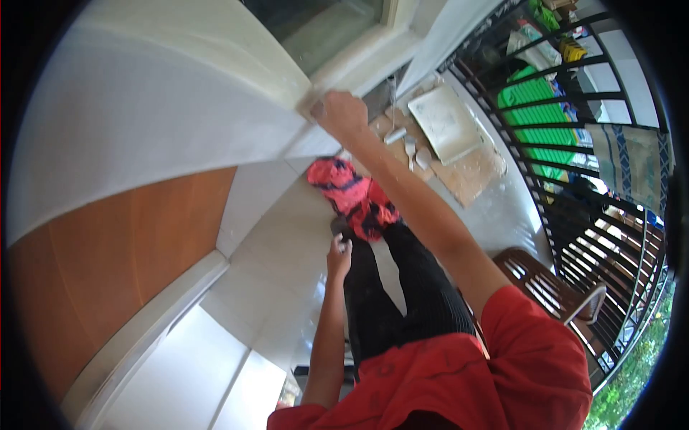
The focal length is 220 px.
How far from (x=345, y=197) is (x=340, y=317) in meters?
0.70

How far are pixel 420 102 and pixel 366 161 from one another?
852mm

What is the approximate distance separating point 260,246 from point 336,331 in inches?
38.33

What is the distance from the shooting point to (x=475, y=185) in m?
1.03

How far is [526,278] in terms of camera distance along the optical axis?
33.99 inches

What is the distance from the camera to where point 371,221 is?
109.5cm

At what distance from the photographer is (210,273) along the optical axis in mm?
1141

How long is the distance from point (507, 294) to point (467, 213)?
106.5 cm

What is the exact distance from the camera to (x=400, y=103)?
36.26 inches

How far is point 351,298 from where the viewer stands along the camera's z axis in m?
0.73

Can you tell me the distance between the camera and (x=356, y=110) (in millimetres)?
319

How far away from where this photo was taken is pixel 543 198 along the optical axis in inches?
40.53

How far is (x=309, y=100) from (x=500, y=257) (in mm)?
1411

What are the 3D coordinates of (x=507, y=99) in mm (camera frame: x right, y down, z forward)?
(861, -675, 789)

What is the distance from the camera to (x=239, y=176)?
108.8 cm

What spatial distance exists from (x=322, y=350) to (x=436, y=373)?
9.66 inches

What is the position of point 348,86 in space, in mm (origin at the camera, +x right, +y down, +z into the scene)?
(6, -269, 363)

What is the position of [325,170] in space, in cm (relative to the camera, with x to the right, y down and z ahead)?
(-9.8, -27.1, 105.5)
